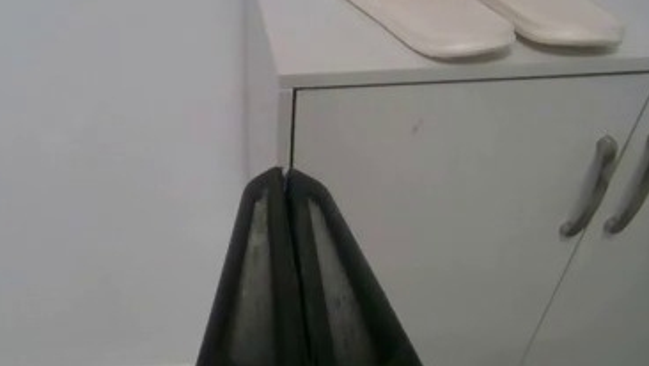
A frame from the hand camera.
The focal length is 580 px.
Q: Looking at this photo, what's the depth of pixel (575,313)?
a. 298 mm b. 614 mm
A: b
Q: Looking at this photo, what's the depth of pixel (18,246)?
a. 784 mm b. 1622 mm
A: a
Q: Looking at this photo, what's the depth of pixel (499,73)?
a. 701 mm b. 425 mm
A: b
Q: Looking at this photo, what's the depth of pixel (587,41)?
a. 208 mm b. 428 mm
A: b
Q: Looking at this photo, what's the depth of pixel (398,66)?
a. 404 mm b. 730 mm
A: a
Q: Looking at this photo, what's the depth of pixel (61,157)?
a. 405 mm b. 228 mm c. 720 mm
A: c
